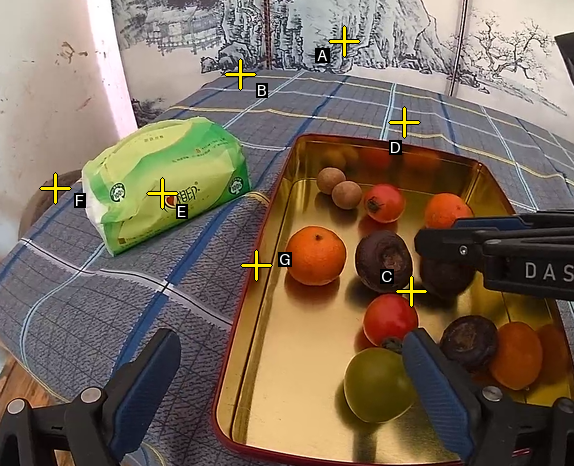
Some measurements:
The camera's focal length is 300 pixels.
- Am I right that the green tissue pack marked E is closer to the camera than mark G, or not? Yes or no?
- No
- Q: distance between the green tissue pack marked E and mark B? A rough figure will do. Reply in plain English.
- They're about 529mm apart.
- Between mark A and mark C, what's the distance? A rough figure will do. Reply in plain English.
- Approximately 692mm.
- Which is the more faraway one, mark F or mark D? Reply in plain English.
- My answer is mark F.
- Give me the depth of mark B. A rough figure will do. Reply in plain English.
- The depth is 617mm.
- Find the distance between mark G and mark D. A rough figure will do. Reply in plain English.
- Best guess: 362mm.
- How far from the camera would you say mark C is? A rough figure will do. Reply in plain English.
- About 189mm from the camera.
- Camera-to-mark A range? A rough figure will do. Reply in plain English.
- Around 638mm.
